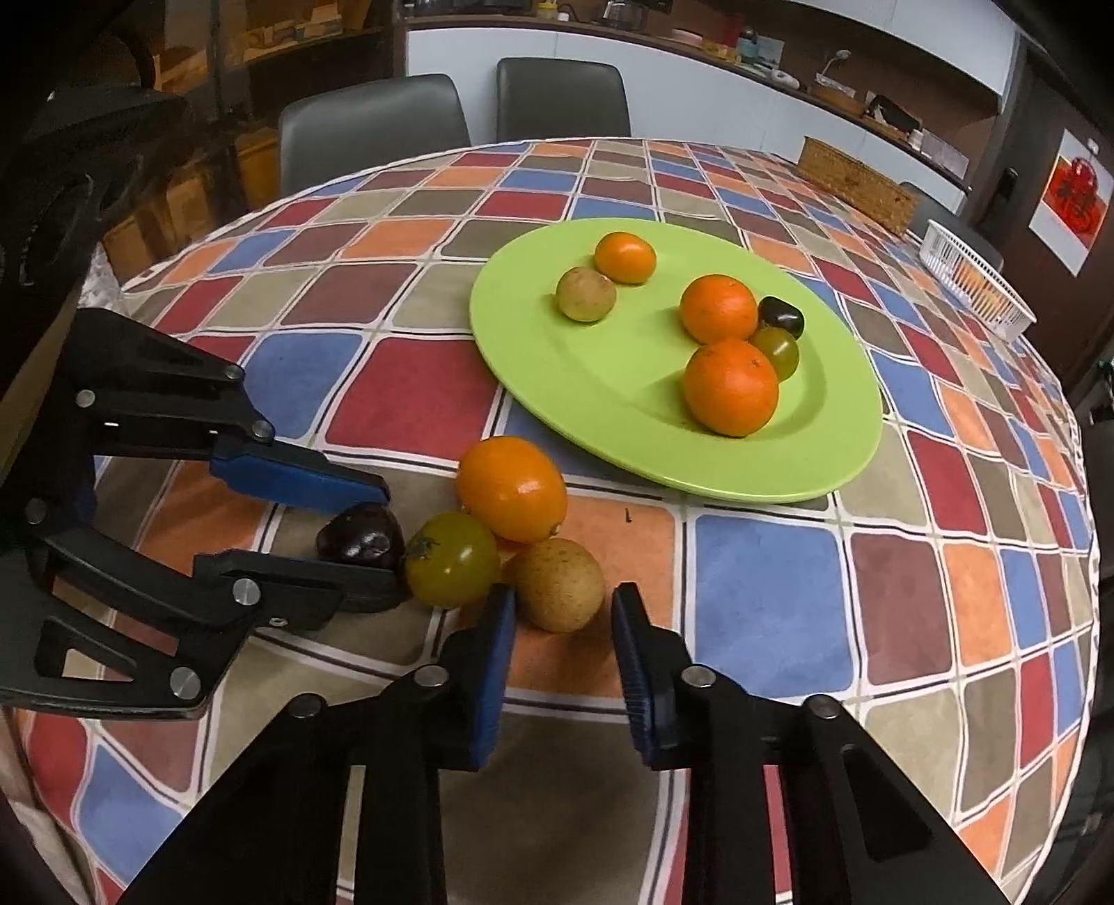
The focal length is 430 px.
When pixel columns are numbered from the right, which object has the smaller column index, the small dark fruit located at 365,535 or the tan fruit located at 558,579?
The tan fruit
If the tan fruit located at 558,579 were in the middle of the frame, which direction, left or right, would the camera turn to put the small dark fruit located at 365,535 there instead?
Left
